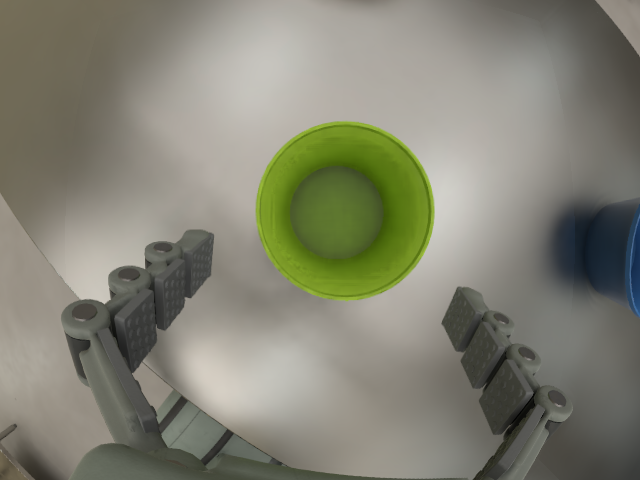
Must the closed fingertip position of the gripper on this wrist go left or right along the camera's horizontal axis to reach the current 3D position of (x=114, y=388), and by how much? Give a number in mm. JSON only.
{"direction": "left", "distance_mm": 51}

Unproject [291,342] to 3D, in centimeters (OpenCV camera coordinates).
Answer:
(-2.4, 8.8, 26.8)

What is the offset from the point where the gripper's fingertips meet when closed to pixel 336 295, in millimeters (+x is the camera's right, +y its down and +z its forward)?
(2, 11, 29)

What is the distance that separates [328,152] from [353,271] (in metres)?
0.082

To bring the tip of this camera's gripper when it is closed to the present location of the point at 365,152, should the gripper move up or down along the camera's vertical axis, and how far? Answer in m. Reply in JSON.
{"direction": "up", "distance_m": 0.076}

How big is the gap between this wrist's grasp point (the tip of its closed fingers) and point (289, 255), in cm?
5.6

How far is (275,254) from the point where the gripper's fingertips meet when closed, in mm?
45

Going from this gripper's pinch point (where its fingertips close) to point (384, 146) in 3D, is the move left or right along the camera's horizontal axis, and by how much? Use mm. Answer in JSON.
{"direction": "right", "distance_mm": 30}

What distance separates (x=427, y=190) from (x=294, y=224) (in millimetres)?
118

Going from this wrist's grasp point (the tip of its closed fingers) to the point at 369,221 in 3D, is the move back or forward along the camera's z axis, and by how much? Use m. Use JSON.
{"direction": "forward", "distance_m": 0.110}

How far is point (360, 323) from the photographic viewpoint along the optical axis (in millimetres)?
268

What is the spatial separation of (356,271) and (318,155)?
8.2 centimetres

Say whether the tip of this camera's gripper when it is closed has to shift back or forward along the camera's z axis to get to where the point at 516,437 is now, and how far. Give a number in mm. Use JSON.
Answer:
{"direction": "back", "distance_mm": 86}

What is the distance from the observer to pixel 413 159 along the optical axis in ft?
0.560

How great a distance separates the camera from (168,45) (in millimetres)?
247

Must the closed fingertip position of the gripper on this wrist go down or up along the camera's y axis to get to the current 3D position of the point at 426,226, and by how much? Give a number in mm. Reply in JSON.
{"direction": "up", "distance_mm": 27}

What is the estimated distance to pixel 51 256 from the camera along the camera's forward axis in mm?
260

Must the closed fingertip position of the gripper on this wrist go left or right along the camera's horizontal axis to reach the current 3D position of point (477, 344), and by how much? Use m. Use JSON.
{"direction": "right", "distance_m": 0.056}

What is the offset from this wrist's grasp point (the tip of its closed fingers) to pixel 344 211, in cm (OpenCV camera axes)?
(1.3, -4.2, 11.0)

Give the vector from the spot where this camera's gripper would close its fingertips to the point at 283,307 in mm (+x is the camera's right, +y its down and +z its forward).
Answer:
(-37, 37, 118)
